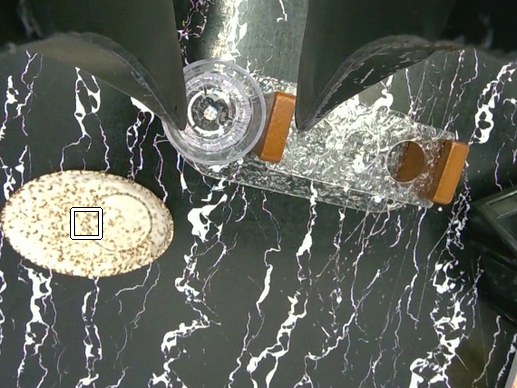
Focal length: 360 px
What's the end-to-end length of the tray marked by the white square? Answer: Approx. 0.176 m.
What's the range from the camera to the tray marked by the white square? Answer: Approx. 0.374 m.
